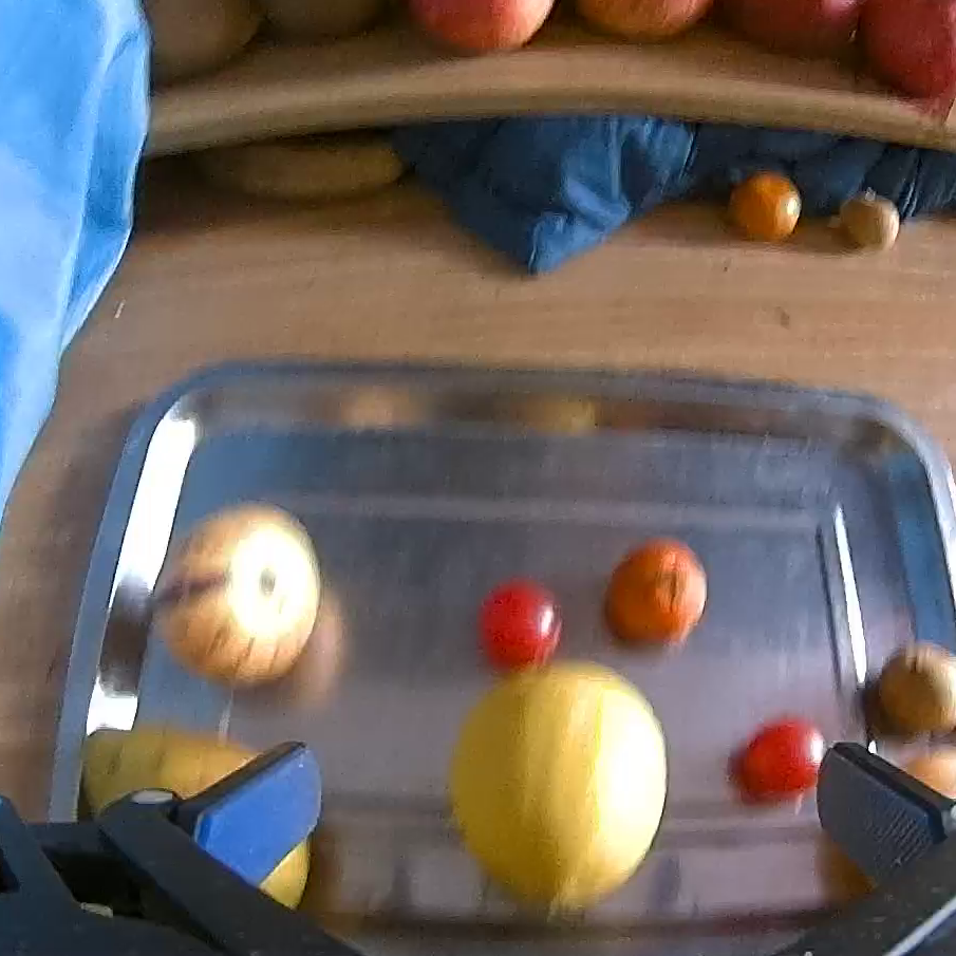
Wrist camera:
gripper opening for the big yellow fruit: 5.5 centimeters.
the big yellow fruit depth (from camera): 18.1 centimeters.
